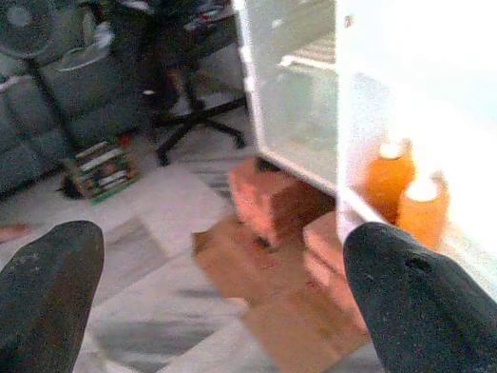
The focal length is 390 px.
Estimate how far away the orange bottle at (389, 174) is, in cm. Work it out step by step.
True size ≈ 11.4 cm
Edge pixels: (376, 208), (403, 140)
Apparent size = √((403 − 376)² + (208 − 140)²) = 73 px
Depth = focal length × true size / apparent size = 390 × 11.4 / 73 = 60.9 cm
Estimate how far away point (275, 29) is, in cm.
92.0
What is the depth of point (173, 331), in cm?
101.2
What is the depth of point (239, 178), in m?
1.115
